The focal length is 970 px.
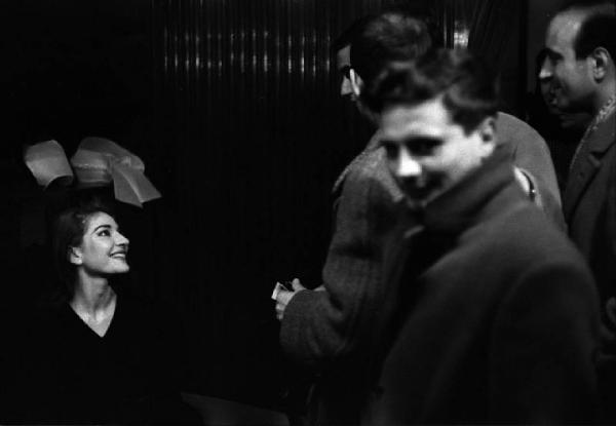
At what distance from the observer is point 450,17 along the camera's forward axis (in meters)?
4.52

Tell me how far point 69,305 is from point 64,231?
0.32m

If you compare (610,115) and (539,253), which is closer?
(539,253)

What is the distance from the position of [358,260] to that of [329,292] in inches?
4.6

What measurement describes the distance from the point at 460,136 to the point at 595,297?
17.5 inches

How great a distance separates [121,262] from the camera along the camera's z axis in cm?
428

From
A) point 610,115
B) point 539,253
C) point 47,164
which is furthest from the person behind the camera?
point 47,164

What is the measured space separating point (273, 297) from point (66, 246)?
1.51 metres

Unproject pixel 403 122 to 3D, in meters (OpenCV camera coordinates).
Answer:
(0.21, -0.20, 2.14)

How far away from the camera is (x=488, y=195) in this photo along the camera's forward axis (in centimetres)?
207

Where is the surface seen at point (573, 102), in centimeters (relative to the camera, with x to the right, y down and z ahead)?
(82, -34, 301)

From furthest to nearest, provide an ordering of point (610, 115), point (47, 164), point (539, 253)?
point (47, 164) → point (610, 115) → point (539, 253)

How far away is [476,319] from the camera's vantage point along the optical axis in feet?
6.73

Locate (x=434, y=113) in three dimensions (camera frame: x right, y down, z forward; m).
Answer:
(0.27, -0.22, 2.11)

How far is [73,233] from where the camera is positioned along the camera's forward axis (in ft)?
14.0

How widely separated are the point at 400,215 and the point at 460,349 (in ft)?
1.55

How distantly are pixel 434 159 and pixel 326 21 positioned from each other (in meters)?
2.64

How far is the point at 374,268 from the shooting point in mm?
2520

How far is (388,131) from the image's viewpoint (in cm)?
218

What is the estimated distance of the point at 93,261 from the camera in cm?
425

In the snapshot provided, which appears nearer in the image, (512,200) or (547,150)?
(512,200)

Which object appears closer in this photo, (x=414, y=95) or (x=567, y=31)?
(x=414, y=95)

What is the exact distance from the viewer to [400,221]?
7.68ft
